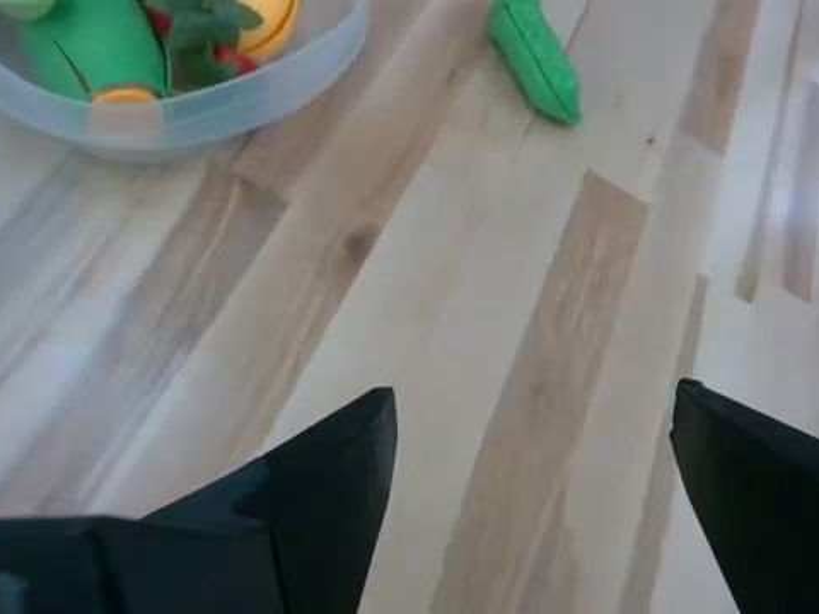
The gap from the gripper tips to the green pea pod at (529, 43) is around 27.4 centimeters.
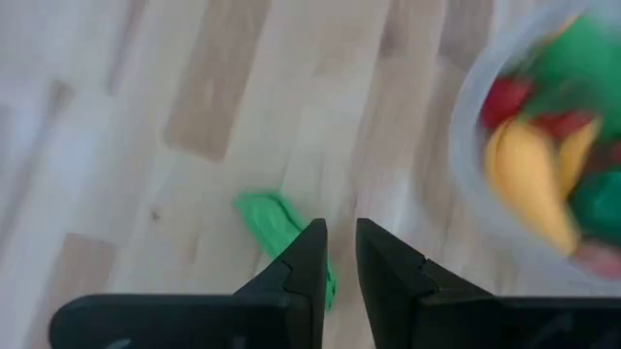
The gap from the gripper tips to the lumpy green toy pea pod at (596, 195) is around 17.1 centimeters.
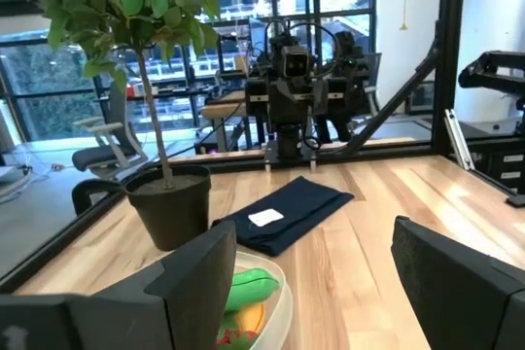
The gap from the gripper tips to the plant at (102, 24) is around 39.4 centimeters.
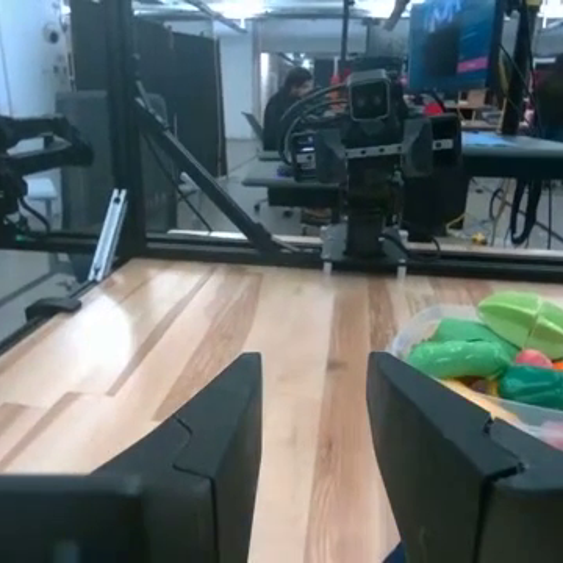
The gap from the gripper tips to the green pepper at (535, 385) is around 32.1 centimeters.
